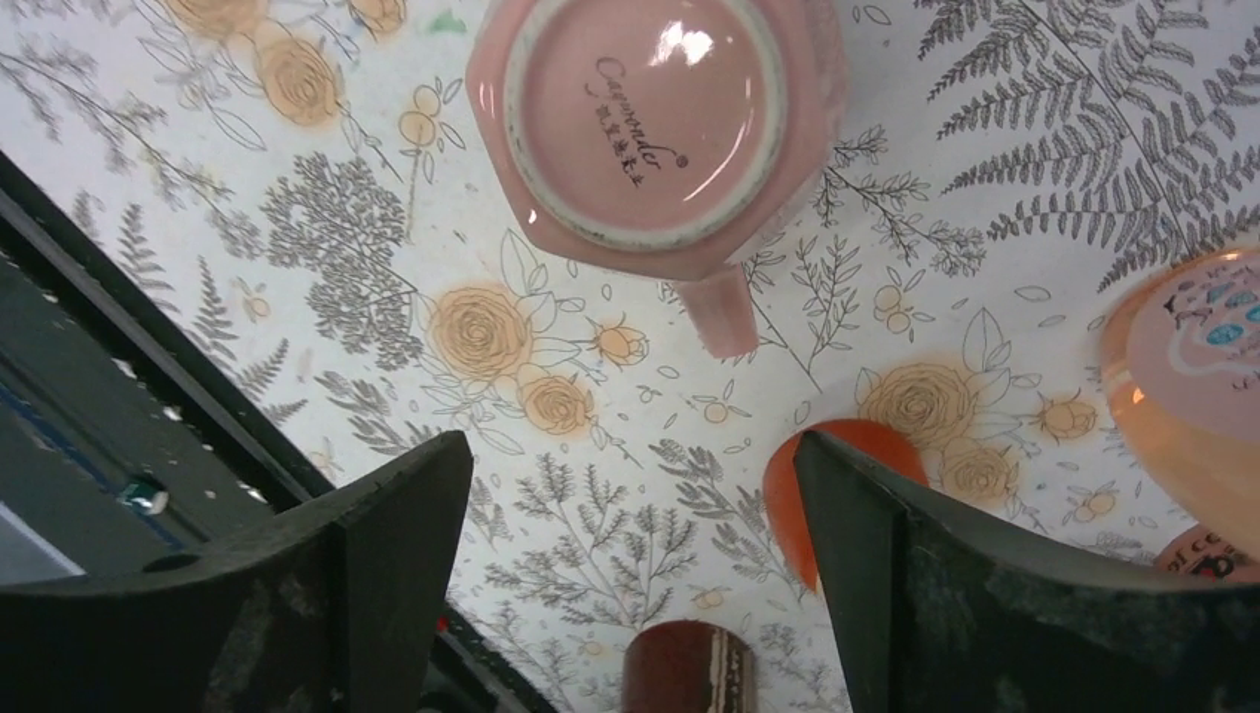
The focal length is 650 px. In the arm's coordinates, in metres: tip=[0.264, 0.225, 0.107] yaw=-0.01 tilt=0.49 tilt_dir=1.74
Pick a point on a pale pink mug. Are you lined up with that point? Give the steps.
Pale pink mug: at (658, 104)
Where the gripper would land: (660, 311)
Gap right in the picture ≈ 0.006 m
Gap up in the picture ≈ 0.073 m
Picture right, in the arm's axes = (cos(yaw), sin(yaw)) = (cos(-0.01), sin(-0.01)) = (1.000, -0.010)
Picture up, in the arm's axes = (-sin(yaw), cos(yaw)) = (0.010, 1.000)
Move = gap right × picture right + gap up × picture up = 0.006 × (1.000, -0.010) + 0.073 × (0.010, 1.000) = (0.007, 0.073) m
New position = tip + move = (0.264, 0.225) + (0.007, 0.073) = (0.271, 0.298) m
Length of the move = √(0.007² + 0.073²) = 0.073 m
Lined up (within 0.02 m)? 0.073 ≥ 0.02, so no
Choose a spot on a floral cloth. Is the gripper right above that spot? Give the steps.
Floral cloth: at (242, 132)
Where the gripper would land: (660, 311)
Gap right in the picture ≈ -0.150 m
Gap up in the picture ≈ 0.064 m
Picture right, in the arm's axes = (cos(yaw), sin(yaw)) = (cos(-0.01), sin(-0.01)) = (1.000, -0.010)
Picture up, in the arm's axes = (-sin(yaw), cos(yaw)) = (0.010, 1.000)
Move = gap right × picture right + gap up × picture up = -0.150 × (1.000, -0.010) + 0.064 × (0.010, 1.000) = (-0.149, 0.066) m
New position = tip + move = (0.264, 0.225) + (-0.149, 0.066) = (0.115, 0.291) m
Length of the move = √((-0.149)² + 0.066²) = 0.163 m
Lined up (within 0.02 m)? 0.163 ≥ 0.02, so no
